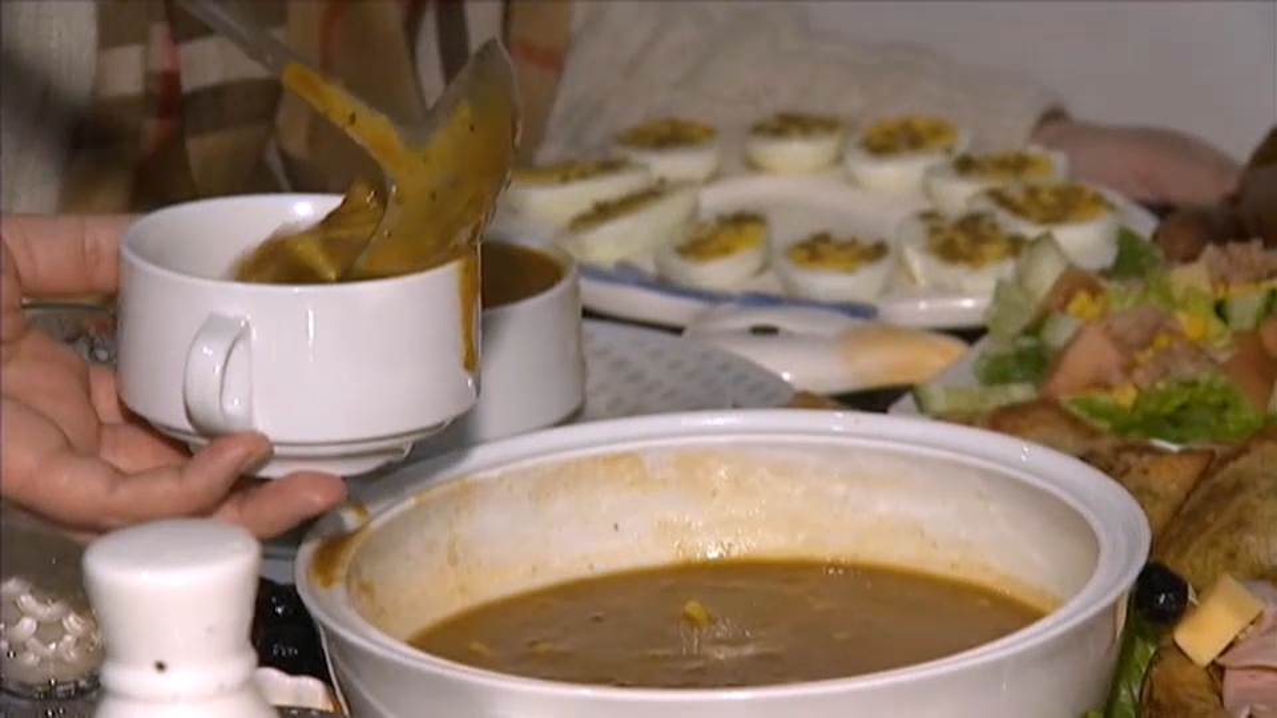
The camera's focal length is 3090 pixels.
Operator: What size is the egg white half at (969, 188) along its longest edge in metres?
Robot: Roughly 0.06 metres at its longest.
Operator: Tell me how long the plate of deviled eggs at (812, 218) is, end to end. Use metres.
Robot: Looks like 0.26 metres.
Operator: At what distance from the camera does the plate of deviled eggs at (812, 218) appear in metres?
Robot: 1.27 metres or so.
